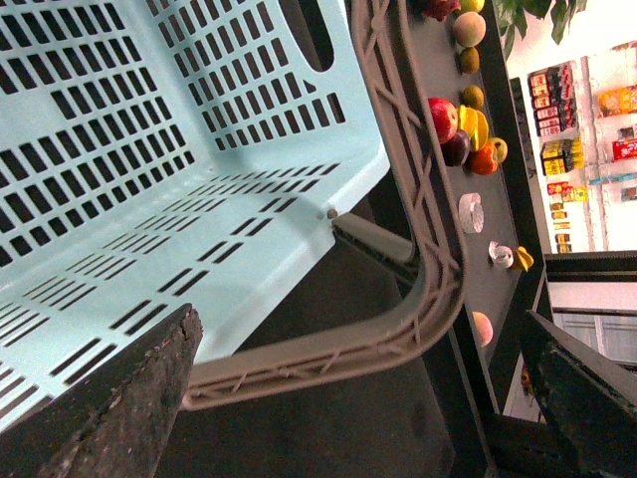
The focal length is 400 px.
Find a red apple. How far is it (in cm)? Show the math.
Position in the image: (443, 110)
Endpoints: (440, 97), (450, 138)
Size in pixels = sqrt((450 - 440)**2 + (138 - 97)**2) = 42 px
Physical size ~ 8.3 cm
Distance = focal length * physical size / size in pixels = 400 * 8.3 / 42 = 79.0 cm
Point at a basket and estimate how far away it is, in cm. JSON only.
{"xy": [184, 139], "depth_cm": 39.1}
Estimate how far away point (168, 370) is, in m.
0.09
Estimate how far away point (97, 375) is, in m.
0.07
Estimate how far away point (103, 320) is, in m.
0.20
